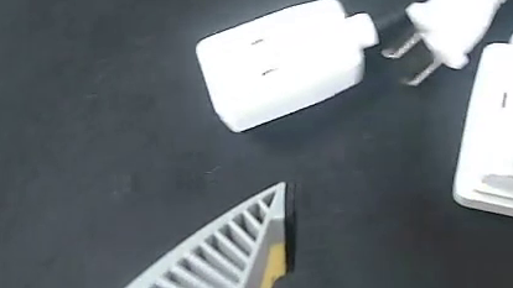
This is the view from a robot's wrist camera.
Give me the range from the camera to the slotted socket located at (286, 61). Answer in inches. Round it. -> I'd estimate 7 in.
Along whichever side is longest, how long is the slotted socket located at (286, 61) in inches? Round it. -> Maybe 2 in.
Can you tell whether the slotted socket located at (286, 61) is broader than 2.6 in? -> No
